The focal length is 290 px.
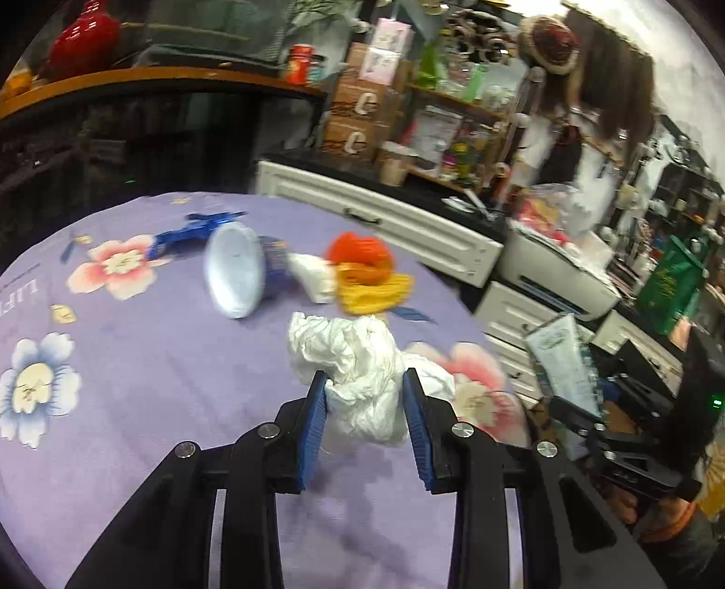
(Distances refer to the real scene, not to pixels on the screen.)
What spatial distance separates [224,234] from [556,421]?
1.130 feet

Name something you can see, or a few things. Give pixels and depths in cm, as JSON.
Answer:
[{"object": "white tissue pack", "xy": [315, 277], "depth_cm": 29.6}, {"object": "purple floral tablecloth", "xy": [148, 365], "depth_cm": 19.0}, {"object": "crumpled white tissue", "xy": [361, 365], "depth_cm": 11.9}, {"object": "printer", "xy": [561, 272], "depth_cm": 64.3}, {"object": "blue wrapper", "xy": [199, 231], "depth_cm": 31.9}, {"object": "white oval dish", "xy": [236, 272], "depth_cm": 26.0}]

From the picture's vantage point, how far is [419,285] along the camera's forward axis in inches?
16.22

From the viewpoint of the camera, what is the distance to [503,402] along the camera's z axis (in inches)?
10.36

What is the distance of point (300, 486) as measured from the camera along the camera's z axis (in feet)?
0.202

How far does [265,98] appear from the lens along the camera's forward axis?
110.6cm

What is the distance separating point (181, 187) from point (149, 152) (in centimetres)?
29.6

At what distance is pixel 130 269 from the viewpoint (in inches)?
10.75

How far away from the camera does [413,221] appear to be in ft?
2.513

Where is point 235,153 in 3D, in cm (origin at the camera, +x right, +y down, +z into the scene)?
(-65.1, -72.6, 122.5)

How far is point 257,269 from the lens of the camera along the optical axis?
242 mm

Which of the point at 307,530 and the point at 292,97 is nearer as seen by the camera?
the point at 307,530

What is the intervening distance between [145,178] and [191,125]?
1.355ft

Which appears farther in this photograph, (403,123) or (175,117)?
(175,117)

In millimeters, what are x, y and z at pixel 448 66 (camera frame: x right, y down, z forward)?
(294, -800, 723)

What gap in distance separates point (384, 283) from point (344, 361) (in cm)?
22.9

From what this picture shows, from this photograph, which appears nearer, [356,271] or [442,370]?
[442,370]

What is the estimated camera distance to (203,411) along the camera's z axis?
178 millimetres
